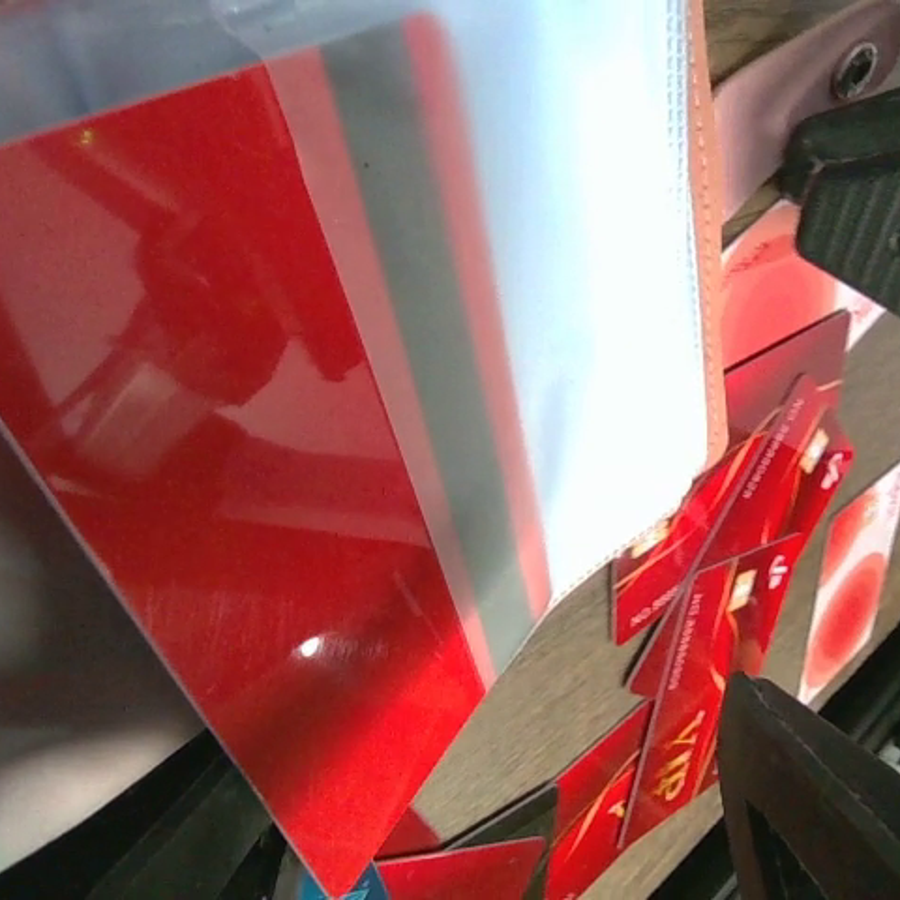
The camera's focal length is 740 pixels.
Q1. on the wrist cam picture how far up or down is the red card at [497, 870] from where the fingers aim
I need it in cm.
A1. 7.5cm down

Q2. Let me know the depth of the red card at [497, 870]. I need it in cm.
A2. 15.7cm

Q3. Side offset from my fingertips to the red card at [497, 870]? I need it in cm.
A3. 0.4cm to the left

